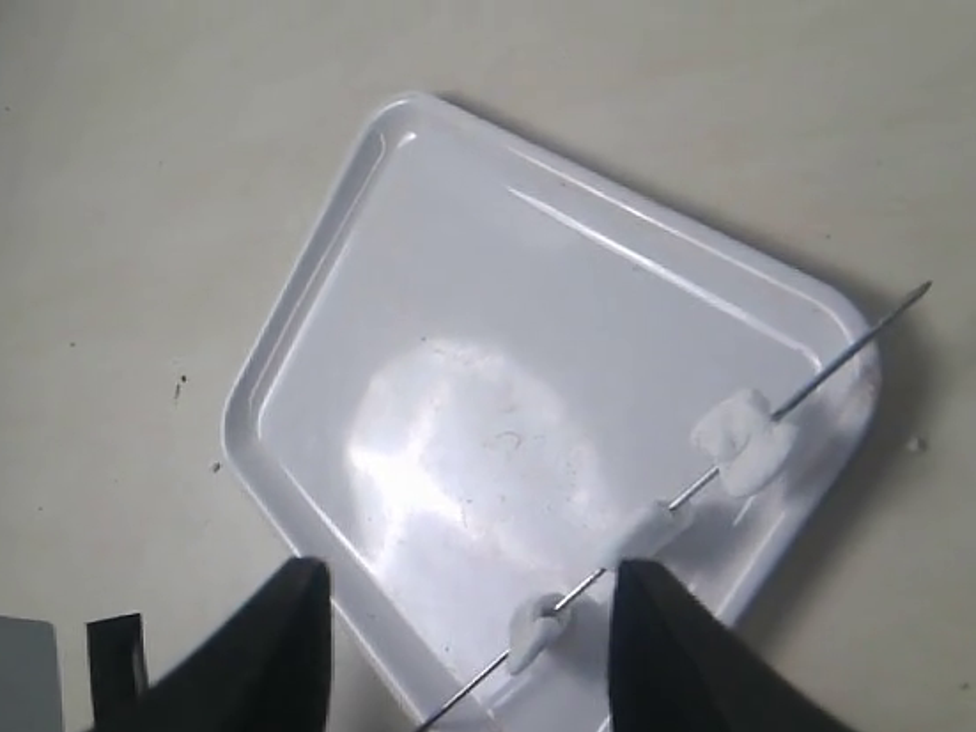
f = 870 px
The in-plane displacement between the gripper axis and the metal skewer amounts to 4.7 inches to the right and 0.5 inches up.
The gap from the gripper tips to the white tray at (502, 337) is around 8.4 inches.
The gripper's remaining advance to be level with the metal skewer is 5.0 inches.
